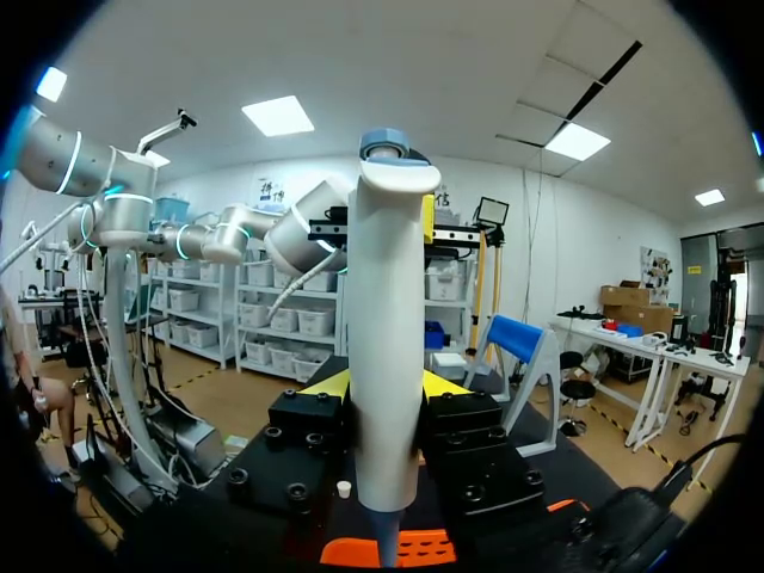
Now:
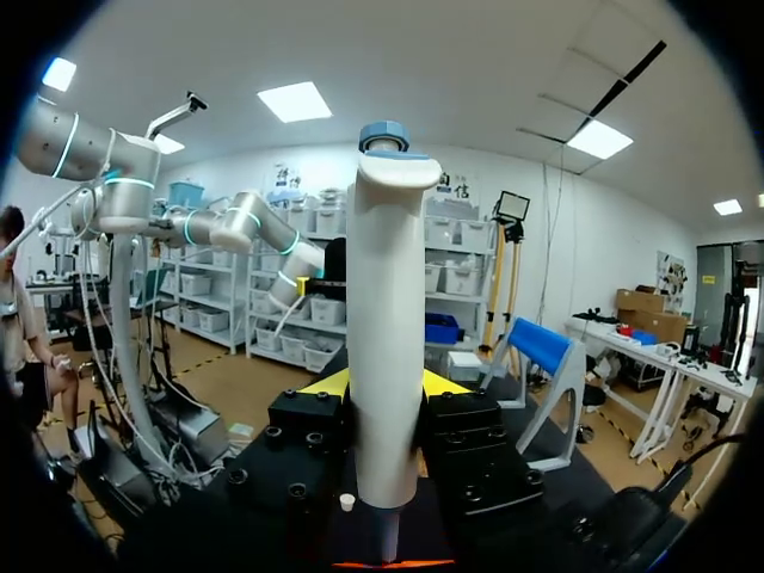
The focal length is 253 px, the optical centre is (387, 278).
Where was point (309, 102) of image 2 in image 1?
[292, 117]
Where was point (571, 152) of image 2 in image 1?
[549, 155]
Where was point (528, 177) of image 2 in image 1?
[507, 182]
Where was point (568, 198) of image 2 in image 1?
[548, 201]
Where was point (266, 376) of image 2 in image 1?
[257, 389]
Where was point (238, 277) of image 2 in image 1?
[225, 292]
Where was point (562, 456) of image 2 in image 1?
[547, 441]
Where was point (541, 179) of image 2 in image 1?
[520, 184]
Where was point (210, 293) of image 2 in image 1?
[198, 308]
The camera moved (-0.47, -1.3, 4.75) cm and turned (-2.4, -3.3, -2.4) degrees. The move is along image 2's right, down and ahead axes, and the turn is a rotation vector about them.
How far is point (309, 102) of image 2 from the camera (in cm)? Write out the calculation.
Same point in image 1: (292, 117)
Lens distortion: too large to triangulate
Depth ≈ 187.2 cm
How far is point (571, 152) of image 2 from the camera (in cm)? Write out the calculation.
Same point in image 1: (549, 155)
Lens distortion: too large to triangulate
Depth ≈ 200.6 cm
